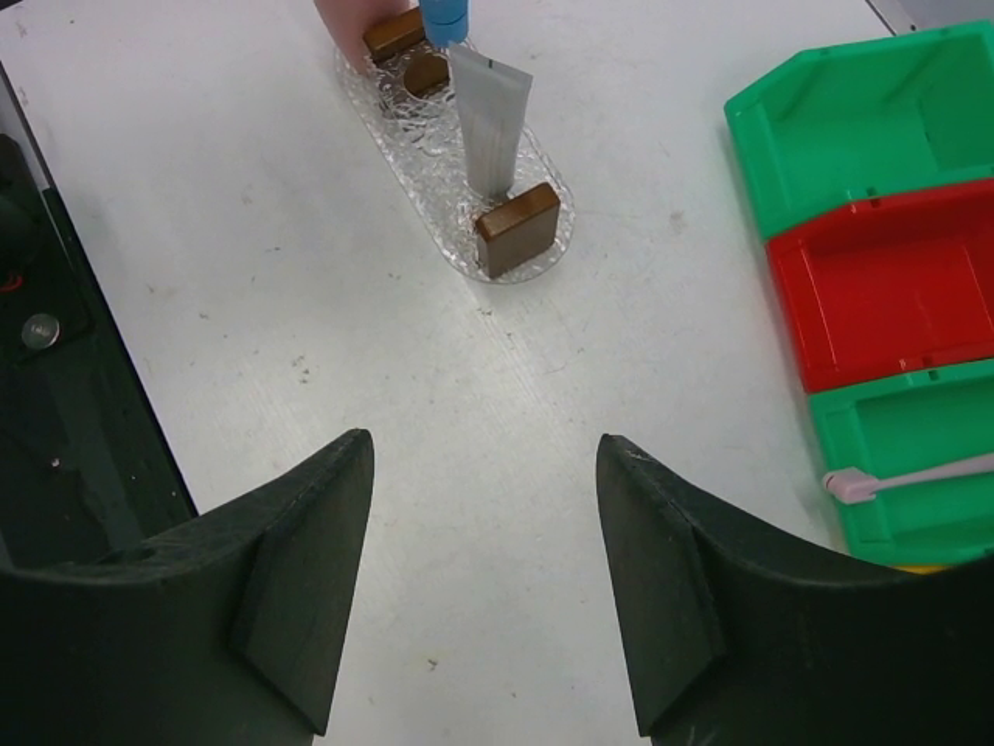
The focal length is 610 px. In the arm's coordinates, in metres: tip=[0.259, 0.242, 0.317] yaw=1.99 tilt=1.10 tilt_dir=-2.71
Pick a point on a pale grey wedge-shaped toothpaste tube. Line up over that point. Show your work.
Pale grey wedge-shaped toothpaste tube: pixel (491, 132)
Where the gripper would land: (494, 492)
Gap right in the image ≈ -0.002 m
Gap up in the image ≈ 0.208 m
Image right, in the arm's axes = (cos(yaw), sin(yaw)) = (cos(1.99), sin(1.99)) = (-0.407, 0.913)
Image up, in the arm's axes = (-sin(yaw), cos(yaw)) = (-0.913, -0.407)
Move = gap right × image right + gap up × image up = -0.002 × (-0.407, 0.913) + 0.208 × (-0.913, -0.407) = (-0.189, -0.086) m
Target = tip + move = (0.259, 0.242) + (-0.189, -0.086) = (0.070, 0.156) m
Distance to move = √((-0.189)² + (-0.086)²) = 0.208 m
Lined up to begin with (within 0.02 m)? 0.208 ≥ 0.02, so no
